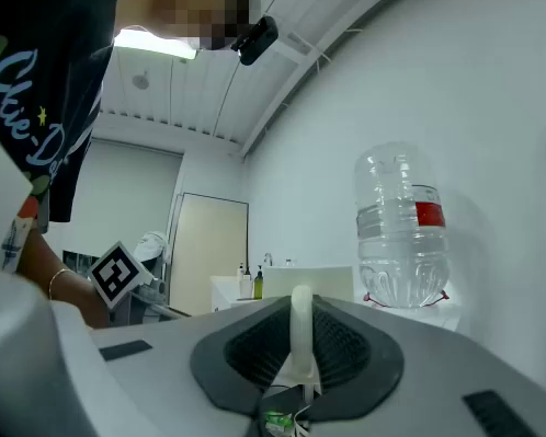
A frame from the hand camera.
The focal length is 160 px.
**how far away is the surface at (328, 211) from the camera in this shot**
0.96 m

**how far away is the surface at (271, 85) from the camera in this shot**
1.62 m

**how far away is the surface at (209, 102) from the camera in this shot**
1.86 m

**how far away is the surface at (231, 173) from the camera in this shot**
2.50 m

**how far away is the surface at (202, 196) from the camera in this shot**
2.11 m

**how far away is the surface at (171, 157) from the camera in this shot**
2.34 m

